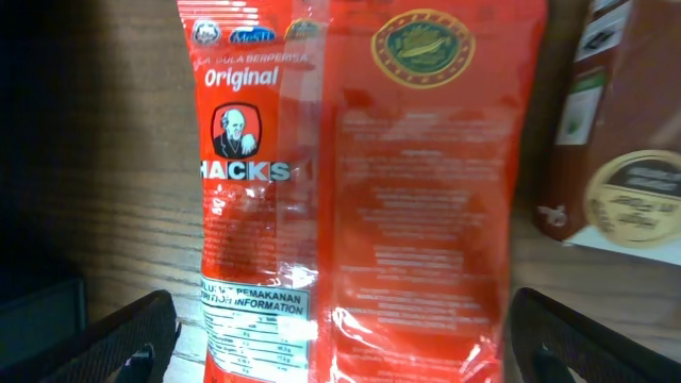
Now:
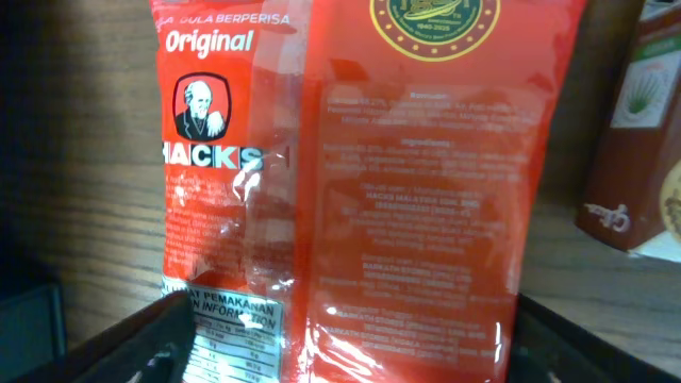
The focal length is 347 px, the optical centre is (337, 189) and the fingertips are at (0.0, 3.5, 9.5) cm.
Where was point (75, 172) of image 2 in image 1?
[104, 179]
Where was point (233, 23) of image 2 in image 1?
[261, 62]
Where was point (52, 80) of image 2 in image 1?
[87, 98]
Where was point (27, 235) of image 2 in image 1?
[56, 235]
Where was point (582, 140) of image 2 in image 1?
[536, 154]
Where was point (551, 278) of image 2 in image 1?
[514, 267]
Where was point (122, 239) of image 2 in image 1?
[144, 238]
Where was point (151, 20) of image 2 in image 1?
[186, 56]
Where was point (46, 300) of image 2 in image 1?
[72, 293]
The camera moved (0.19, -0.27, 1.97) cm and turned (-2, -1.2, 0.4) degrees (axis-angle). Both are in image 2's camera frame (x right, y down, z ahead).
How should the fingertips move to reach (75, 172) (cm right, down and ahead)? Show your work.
Match in image 1: (104, 179)
Lens distortion: small
Corrected for the turn = (104, 179) rotated by (2, 1.2, -0.4) degrees = (114, 169)
Shift in x = 114 - 75 = 39 px
Pixels from centre = 114 - 337 = -223 px
Depth = (focal length · move right - pixels from centre · move ahead) / shift = (347 · 0.19 - (-223) · 1.97) / 39 = (65.93 - (-439.31)) / 39 = 505.24 / 39 = 13.0 cm
Right of the camera ≈ -10.0 cm
Down from the camera ≈ -0.6 cm
From the fingertips = (right, down, depth) - fingertips = (-10.0, -0.6, 13.0) - (0.0, 3.5, 9.5) = (-10.0, -4.1, 3.5) cm
Between the fingers? no
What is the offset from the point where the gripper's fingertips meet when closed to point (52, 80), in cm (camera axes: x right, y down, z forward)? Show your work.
Match in image 1: (87, 98)
Lens distortion: small
Corrected for the turn = (87, 98) rotated by (2, 1.2, -0.4) degrees = (95, 88)
Shift in x = 95 - 52 = 43 px
Pixels from centre = 95 - 337 = -242 px
Depth = (focal length · move right - pixels from centre · move ahead) / shift = (347 · 0.19 - (-242) · 1.97) / 43 = (65.93 - (-476.74)) / 43 = 542.67 / 43 = 12.6 cm
Right of the camera ≈ -10.5 cm
Down from the camera ≈ -4.0 cm
From the fingertips = (right, down, depth) - fingertips = (-10.5, -4.0, 12.6) - (0.0, 3.5, 9.5) = (-10.5, -7.5, 3.1) cm
Between the fingers? no
